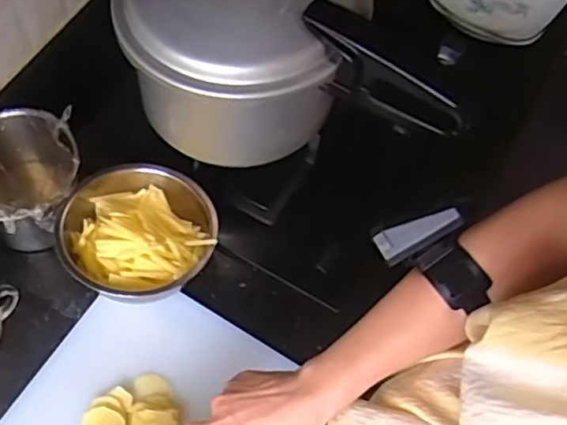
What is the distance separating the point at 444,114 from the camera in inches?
24.13

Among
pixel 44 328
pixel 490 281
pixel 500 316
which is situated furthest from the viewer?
pixel 44 328

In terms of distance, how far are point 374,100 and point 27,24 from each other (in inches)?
17.32

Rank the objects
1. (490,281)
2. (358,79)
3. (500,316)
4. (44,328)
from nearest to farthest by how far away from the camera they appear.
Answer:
1. (500,316)
2. (490,281)
3. (358,79)
4. (44,328)

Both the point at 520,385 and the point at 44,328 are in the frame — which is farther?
the point at 44,328

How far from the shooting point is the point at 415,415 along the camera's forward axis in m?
0.487

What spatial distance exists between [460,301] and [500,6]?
2.216ft

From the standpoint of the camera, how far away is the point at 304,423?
1.643ft

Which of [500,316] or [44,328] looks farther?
[44,328]

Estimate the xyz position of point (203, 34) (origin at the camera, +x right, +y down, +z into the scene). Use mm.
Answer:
(-81, -173, 608)

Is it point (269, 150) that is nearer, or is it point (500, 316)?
point (500, 316)

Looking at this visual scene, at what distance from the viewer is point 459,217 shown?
0.489m

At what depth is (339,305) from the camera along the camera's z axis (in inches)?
29.11

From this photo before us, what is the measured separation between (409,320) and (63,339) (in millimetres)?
422

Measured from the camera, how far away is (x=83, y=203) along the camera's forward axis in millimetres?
740

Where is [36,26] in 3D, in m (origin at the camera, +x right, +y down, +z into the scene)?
(-0.317, -0.236, 0.759)

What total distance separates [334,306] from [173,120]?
0.293 meters

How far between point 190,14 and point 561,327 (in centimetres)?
46.1

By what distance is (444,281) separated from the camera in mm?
485

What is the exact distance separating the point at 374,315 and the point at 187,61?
303 millimetres

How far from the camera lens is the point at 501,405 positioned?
0.338m

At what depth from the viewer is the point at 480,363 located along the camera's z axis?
1.234 ft

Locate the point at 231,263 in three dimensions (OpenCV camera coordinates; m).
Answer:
(-0.067, 0.066, 0.755)
